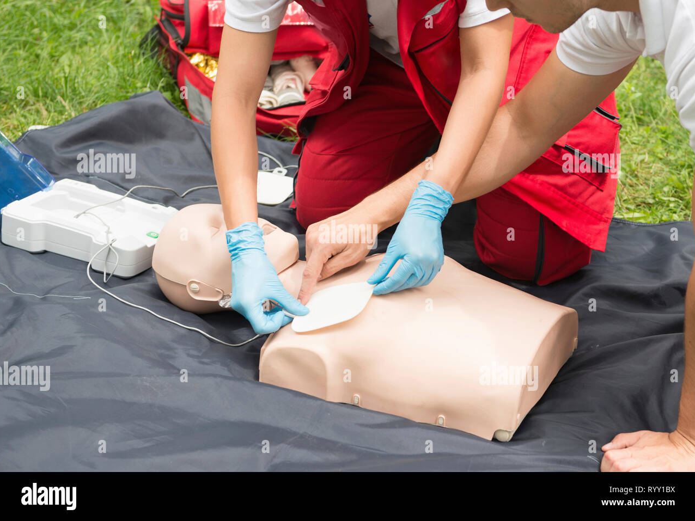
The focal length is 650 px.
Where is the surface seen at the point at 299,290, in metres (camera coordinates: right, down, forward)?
(-0.11, 0.07, 1.45)

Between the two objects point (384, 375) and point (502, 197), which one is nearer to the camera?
point (384, 375)

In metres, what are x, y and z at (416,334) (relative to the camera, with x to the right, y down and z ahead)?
(0.13, 0.14, 1.25)

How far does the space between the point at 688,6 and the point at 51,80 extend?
99.4 inches

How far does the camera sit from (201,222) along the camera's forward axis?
1531mm

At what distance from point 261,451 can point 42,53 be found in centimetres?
259

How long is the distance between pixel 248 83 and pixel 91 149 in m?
0.84

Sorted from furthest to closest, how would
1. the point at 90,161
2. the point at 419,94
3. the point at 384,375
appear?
the point at 90,161 → the point at 419,94 → the point at 384,375

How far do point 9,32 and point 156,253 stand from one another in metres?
2.17

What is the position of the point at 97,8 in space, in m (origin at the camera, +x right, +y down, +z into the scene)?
(-1.30, -1.31, 3.40)

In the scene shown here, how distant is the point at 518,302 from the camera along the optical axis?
4.39 ft

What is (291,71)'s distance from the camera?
109 inches

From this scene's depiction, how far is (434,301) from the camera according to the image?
4.35 ft

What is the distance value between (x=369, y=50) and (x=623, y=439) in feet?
3.94

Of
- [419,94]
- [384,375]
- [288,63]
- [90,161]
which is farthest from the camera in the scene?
[288,63]

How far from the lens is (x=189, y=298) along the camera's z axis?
1.52m

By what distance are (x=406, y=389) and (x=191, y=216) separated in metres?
0.67

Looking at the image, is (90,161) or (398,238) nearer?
(398,238)

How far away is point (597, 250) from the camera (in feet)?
5.93

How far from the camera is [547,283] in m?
1.77

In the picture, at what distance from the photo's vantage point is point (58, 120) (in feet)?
8.50

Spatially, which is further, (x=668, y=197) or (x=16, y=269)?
(x=668, y=197)
